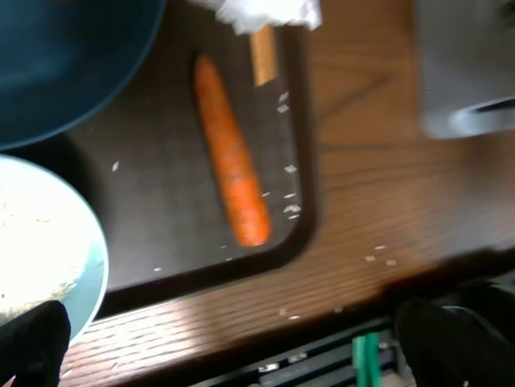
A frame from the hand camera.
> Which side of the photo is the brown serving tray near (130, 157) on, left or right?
left
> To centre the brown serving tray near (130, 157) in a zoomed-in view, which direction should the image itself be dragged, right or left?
right
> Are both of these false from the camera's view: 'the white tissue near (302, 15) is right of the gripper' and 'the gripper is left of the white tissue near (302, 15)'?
no
